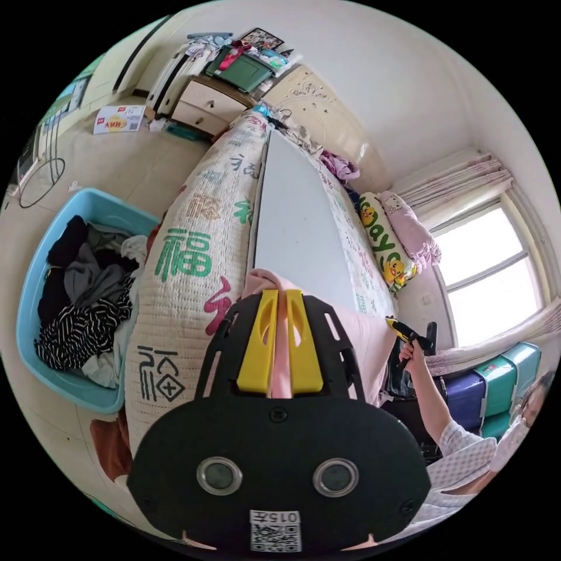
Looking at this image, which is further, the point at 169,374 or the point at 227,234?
the point at 227,234

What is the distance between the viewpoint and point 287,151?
2.017ft

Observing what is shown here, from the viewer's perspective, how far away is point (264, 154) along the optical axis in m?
0.452

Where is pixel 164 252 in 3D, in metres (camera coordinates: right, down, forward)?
(-0.161, -0.046, 0.188)

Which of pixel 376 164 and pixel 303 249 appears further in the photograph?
pixel 376 164

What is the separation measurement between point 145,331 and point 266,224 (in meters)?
0.278

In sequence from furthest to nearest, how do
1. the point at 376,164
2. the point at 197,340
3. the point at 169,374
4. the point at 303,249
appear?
the point at 376,164, the point at 303,249, the point at 197,340, the point at 169,374

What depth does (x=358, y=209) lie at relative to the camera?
1.241 m

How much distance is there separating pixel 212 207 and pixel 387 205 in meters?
1.338

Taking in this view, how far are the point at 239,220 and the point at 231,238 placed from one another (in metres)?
0.047

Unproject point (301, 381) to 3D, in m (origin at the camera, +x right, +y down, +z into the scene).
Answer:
(0.008, 0.040, 0.062)

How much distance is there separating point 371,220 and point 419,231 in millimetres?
392

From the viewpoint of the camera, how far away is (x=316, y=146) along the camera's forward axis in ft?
2.882

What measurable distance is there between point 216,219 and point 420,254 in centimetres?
121.4

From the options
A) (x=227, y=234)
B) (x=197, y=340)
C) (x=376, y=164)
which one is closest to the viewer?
(x=197, y=340)

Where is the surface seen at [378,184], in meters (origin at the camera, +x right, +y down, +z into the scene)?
(1.078, -1.129, 1.436)

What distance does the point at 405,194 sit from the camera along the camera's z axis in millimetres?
1265

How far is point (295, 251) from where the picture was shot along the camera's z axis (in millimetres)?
355

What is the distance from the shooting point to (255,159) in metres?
0.412

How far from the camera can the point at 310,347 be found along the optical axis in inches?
3.03

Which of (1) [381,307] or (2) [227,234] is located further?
(1) [381,307]

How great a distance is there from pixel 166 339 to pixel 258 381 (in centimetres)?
14.9

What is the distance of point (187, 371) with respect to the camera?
5.86 inches
